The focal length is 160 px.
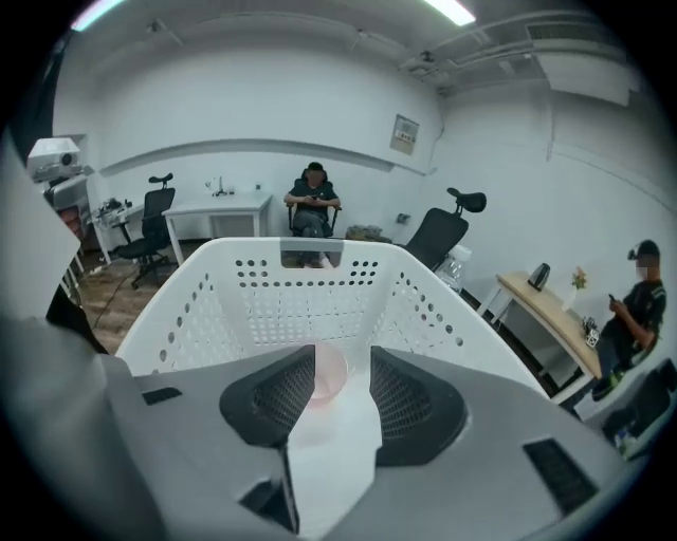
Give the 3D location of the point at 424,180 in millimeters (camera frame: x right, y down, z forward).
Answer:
(1507, -1606, 2415)

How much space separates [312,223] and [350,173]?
3.947ft

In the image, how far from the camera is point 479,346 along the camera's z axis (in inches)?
4.05

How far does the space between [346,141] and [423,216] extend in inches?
68.66

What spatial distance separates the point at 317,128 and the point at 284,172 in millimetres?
748

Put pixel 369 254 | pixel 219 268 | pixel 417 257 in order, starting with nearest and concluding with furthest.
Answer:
pixel 219 268, pixel 369 254, pixel 417 257

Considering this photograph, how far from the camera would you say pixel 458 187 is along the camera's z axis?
73.28 inches

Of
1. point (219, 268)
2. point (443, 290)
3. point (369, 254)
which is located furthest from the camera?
point (369, 254)

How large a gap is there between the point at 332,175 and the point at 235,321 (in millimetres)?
2407

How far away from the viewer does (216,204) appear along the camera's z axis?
4.143 feet

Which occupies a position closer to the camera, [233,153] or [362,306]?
[362,306]

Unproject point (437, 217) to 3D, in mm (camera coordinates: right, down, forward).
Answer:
(736, -404, 1061)

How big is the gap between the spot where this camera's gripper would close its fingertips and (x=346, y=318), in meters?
0.16

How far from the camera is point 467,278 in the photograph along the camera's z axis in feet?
6.18

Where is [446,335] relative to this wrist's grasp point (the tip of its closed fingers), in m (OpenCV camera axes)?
(0.115, 0.012, 0.031)

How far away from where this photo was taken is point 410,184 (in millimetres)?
2435

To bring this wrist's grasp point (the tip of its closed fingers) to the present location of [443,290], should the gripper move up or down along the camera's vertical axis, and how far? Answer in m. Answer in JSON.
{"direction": "up", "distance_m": 0.033}

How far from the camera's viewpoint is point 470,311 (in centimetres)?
11.8

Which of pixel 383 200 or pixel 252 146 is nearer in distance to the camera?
pixel 252 146

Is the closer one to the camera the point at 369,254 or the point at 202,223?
the point at 369,254

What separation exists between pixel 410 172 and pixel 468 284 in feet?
6.53

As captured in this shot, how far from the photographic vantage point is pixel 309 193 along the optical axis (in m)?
1.85

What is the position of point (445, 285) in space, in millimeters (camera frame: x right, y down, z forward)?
(110, 16, 148)

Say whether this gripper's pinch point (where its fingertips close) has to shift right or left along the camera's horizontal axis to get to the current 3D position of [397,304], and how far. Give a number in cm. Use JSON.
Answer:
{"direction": "right", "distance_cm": 9.0}

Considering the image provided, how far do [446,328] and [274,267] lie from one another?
0.21m

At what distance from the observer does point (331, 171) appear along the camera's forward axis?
208.8 centimetres

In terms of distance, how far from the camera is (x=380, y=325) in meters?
0.26
